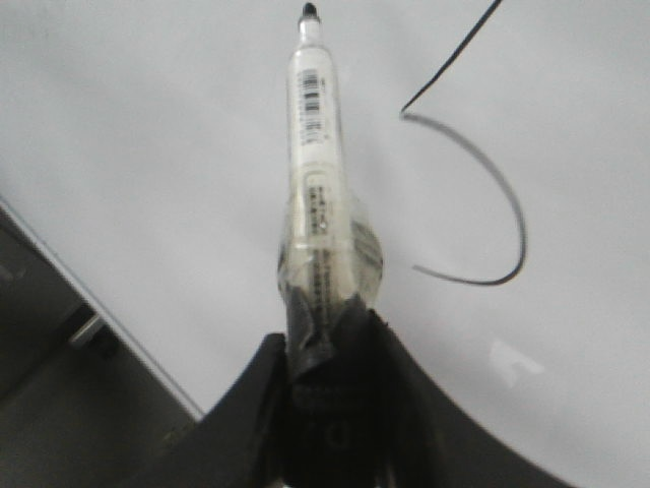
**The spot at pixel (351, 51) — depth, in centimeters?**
22

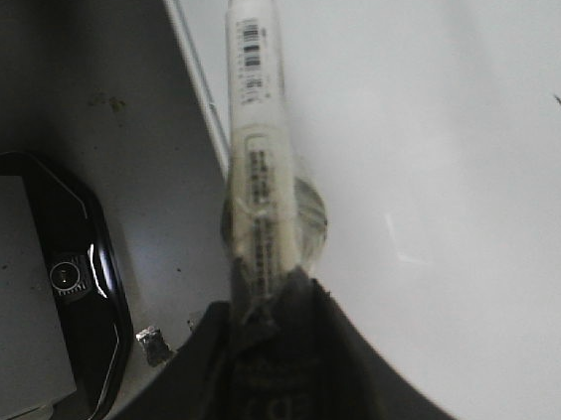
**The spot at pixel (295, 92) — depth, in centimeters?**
34

